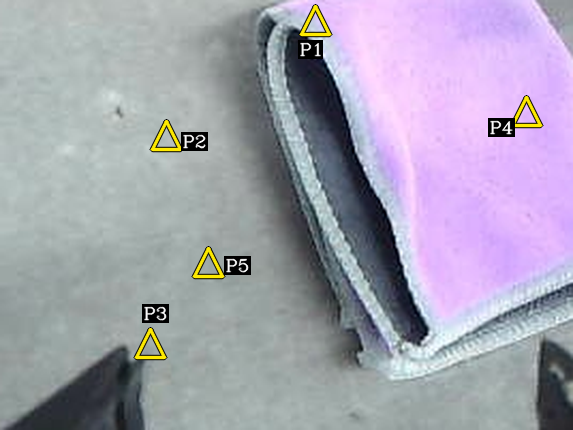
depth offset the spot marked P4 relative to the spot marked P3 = 0.05m.
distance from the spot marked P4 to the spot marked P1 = 0.09m.
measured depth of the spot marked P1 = 0.32m.
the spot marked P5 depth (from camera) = 0.31m.
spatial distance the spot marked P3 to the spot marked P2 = 0.07m.
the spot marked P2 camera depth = 0.32m.
